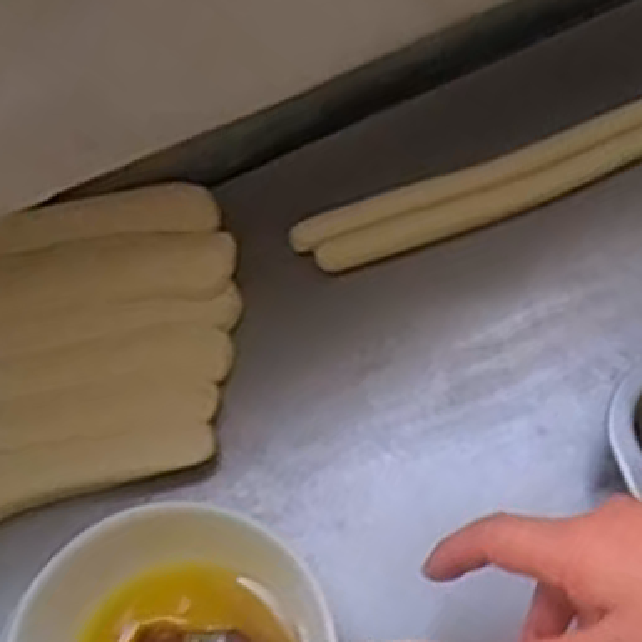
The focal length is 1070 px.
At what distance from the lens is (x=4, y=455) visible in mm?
551

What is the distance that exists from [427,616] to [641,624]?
0.588ft

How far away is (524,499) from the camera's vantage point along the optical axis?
548 mm

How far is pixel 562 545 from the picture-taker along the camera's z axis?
401mm

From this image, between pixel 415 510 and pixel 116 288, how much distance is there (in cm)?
19.3

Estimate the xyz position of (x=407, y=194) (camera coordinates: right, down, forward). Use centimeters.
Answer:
(4.8, -6.9, 59.7)

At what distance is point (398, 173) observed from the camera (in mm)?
677

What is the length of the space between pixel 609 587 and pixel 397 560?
177 millimetres

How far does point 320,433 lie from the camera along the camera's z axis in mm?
567

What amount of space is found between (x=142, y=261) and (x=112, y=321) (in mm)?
35

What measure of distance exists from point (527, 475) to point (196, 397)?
0.18m

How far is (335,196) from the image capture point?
2.224 ft

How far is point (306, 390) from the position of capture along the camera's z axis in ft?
1.90

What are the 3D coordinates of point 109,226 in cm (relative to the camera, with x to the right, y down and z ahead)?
(-10.8, -4.7, 57.5)

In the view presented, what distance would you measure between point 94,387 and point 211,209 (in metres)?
0.11

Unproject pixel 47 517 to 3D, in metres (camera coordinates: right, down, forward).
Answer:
(-0.139, 0.101, 0.557)

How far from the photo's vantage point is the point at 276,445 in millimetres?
567

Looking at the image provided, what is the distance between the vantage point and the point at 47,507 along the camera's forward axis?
55.7 cm
